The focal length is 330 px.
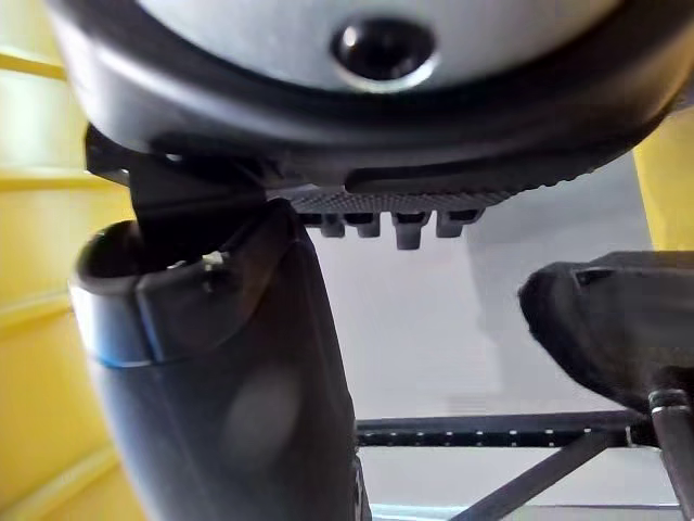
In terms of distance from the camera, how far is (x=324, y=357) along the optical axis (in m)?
0.074

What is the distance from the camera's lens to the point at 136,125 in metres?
0.057

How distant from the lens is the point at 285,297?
6.5cm

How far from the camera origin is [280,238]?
66mm

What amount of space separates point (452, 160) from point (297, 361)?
49mm

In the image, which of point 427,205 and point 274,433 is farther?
point 427,205

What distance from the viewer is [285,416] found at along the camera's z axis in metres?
0.064

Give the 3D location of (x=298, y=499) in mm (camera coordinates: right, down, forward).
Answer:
(-13, 54, 76)

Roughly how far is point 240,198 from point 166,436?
44mm

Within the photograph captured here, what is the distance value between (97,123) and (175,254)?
0.027m

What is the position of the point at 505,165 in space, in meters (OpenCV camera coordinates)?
(0.028, -0.019, 0.062)

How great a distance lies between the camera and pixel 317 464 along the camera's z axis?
0.075 meters

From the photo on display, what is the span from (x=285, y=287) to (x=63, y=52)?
51 millimetres

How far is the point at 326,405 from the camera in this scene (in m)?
0.075

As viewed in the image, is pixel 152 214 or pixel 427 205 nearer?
pixel 152 214

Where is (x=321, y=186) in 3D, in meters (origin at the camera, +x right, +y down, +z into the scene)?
(-0.007, -0.018, 0.073)

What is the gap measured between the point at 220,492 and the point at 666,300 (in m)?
0.195

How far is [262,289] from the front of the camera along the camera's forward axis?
61 mm

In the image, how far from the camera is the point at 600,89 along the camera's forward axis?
0.051 metres

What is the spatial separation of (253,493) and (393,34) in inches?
3.24
